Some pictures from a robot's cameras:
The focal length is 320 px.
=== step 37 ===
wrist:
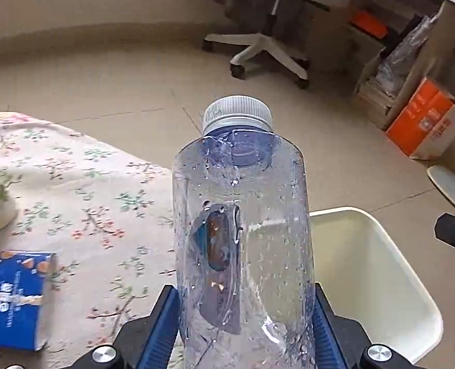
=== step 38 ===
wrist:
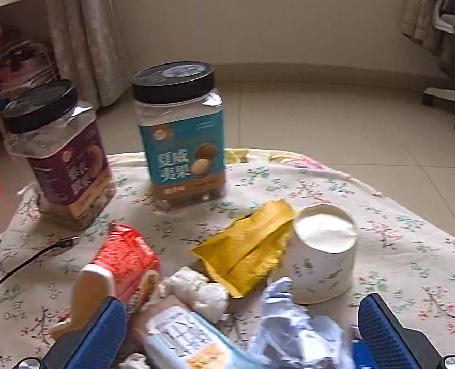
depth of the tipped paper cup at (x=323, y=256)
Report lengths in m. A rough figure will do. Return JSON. {"value_m": 0.23}
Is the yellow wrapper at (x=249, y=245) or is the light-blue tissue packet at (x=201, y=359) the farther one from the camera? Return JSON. {"value": "yellow wrapper"}
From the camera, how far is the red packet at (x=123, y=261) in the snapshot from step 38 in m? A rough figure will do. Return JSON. {"value_m": 0.20}
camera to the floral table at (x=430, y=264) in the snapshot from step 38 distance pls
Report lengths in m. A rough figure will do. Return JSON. {"value_m": 0.29}
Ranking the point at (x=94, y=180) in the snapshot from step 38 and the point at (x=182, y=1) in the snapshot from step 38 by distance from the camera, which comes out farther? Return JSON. {"value": "point at (x=182, y=1) in the snapshot from step 38"}
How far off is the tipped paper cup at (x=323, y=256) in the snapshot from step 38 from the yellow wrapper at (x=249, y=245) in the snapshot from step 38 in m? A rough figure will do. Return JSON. {"value_m": 0.09}
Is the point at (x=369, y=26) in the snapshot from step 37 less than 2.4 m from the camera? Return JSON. {"value": true}
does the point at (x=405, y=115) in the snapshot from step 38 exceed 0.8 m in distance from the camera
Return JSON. {"value": true}
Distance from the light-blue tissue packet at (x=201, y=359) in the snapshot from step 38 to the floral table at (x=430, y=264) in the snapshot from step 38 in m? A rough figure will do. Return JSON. {"value_m": 0.26}
